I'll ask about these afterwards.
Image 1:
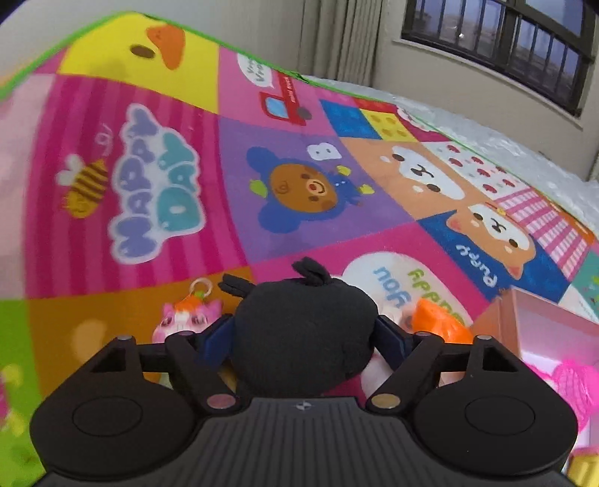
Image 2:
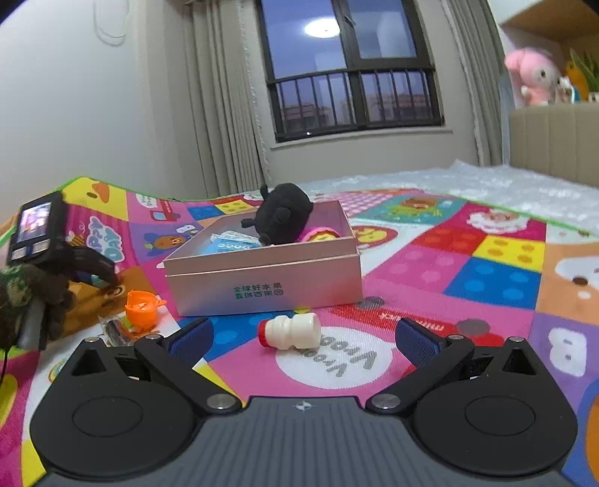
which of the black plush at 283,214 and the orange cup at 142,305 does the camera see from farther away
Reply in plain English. My answer is the black plush.
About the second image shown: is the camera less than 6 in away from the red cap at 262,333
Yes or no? no
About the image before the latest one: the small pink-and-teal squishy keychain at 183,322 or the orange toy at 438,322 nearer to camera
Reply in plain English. Should be the small pink-and-teal squishy keychain.
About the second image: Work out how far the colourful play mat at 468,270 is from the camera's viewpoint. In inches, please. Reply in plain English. Around 10.6 in.
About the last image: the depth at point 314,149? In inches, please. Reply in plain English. 80.0 in.
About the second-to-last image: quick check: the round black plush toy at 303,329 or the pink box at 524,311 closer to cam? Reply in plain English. The round black plush toy is the nearer one.
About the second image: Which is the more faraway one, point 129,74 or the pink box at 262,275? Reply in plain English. point 129,74
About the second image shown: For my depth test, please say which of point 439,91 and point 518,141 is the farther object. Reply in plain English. Point 439,91.
